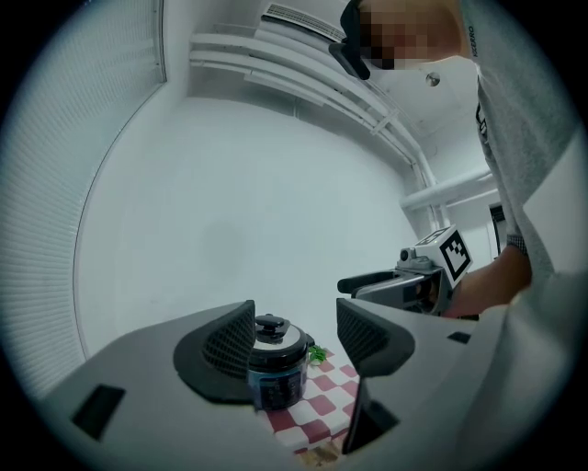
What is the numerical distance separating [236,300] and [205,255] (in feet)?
0.979

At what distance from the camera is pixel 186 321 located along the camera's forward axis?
48 mm

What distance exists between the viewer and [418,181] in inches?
60.63

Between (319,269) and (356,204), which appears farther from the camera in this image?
(356,204)

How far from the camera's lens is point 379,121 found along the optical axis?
45.09 inches

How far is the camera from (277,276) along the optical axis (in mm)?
797

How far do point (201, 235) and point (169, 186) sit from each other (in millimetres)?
391

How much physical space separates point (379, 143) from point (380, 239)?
170.3 cm

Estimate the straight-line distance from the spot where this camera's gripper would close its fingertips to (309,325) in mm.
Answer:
877

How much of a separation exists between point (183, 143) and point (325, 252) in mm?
1297

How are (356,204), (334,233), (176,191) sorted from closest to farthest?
(176,191), (334,233), (356,204)

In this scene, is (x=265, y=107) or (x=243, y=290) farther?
(x=265, y=107)

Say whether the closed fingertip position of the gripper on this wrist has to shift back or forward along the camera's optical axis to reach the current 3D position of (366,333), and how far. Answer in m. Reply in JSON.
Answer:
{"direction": "back", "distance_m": 0.050}

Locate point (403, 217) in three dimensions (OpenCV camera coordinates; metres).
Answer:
(1.456, -0.222, 1.571)

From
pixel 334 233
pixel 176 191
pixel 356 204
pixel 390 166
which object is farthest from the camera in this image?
pixel 390 166

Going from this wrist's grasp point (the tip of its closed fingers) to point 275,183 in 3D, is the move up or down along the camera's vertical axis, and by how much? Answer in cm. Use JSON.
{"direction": "up", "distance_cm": 40.7}

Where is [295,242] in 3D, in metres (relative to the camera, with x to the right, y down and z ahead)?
(0.003, 0.054, 0.890)

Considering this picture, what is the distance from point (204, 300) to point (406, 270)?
2.756 feet

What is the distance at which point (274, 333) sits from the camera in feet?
1.162

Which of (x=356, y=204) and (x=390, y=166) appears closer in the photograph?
(x=356, y=204)

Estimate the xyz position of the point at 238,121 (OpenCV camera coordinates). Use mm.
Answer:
(-470, -936, 921)

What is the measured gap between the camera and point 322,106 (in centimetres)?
118.7

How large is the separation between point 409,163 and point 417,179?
0.933 feet

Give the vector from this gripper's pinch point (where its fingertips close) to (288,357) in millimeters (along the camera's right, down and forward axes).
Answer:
(-26, 271, 183)

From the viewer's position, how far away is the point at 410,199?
4.928 ft

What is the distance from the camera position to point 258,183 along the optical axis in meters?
0.881

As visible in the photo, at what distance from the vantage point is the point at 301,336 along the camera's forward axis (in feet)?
1.225
